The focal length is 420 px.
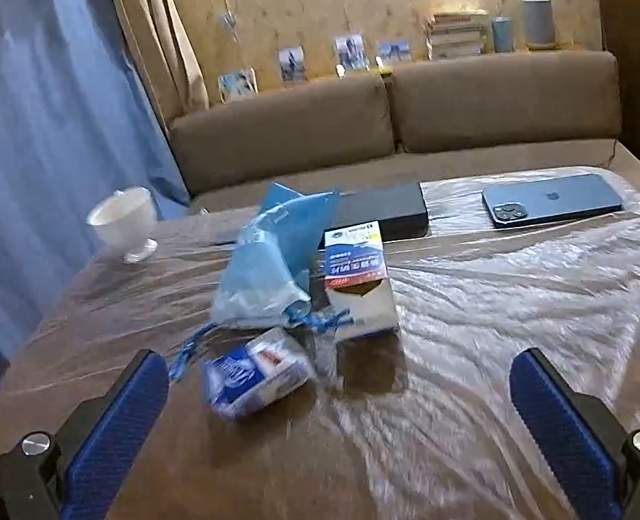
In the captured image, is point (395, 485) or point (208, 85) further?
point (208, 85)

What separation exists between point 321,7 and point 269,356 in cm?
169.3

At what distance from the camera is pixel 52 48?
39.68 inches

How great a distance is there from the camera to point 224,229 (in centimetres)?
48.8

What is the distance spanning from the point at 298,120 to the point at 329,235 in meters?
1.31

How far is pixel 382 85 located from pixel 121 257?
1.27 m

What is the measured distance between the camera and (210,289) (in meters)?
0.40

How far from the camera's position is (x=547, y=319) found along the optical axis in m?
0.26

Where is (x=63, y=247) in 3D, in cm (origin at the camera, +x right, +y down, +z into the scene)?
(-75.0, -3.0, 106.5)

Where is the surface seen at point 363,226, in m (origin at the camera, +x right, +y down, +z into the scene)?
(0.035, -0.027, 0.341)

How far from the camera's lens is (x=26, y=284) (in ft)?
3.01

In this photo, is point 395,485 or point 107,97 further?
point 107,97

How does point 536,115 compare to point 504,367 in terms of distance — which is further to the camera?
point 536,115

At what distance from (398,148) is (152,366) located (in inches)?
63.11

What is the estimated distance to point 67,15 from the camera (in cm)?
105.1

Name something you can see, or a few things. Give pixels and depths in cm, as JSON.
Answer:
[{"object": "centre-frame tissue pack", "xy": [258, 374], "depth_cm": 26.1}]

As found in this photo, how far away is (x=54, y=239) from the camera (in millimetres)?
1029

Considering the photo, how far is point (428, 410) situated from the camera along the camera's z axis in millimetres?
238
